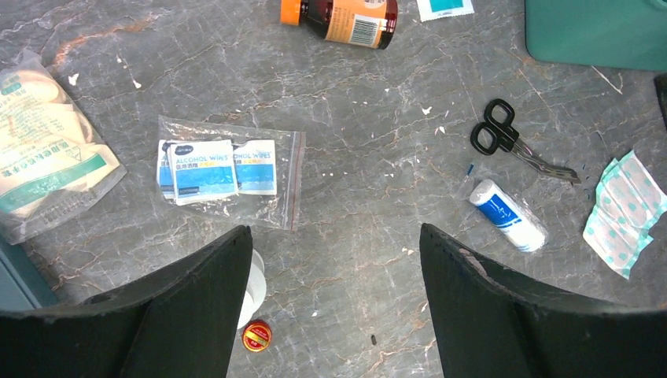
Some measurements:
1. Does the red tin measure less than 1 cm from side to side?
No
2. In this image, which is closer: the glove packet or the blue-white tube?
The glove packet
